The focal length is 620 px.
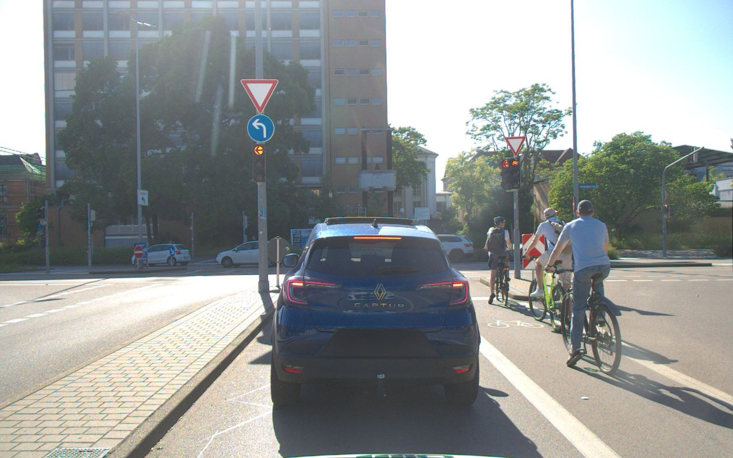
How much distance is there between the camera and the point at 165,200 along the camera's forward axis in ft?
166

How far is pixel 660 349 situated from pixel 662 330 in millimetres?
1650

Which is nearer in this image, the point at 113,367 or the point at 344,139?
the point at 113,367

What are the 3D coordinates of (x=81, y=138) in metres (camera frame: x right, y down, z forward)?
(-23.78, -6.76, 50.47)

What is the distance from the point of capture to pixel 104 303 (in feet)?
44.8

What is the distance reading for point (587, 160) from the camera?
152 ft

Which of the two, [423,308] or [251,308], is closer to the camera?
[423,308]

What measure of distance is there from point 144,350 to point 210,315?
9.41ft

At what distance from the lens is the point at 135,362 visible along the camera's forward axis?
21.4 feet

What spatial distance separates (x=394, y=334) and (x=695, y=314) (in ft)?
27.1

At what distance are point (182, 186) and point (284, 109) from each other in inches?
436

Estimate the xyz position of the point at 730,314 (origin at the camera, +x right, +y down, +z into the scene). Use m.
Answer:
(6.38, 1.52, 10.99)

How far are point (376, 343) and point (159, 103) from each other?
171 feet

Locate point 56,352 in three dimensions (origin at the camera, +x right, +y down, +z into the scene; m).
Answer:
(-4.02, 1.55, 7.84)

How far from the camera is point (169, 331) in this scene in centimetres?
852

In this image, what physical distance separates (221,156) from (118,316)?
134ft

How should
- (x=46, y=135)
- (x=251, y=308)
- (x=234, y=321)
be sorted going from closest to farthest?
(x=234, y=321)
(x=251, y=308)
(x=46, y=135)

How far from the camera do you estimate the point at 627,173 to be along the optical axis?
4229 centimetres

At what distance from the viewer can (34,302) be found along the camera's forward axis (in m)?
14.8

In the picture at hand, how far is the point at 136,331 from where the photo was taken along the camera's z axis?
30.4 ft

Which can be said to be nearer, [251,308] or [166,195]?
[251,308]

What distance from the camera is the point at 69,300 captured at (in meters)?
14.7

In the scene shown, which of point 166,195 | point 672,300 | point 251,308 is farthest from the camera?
point 166,195
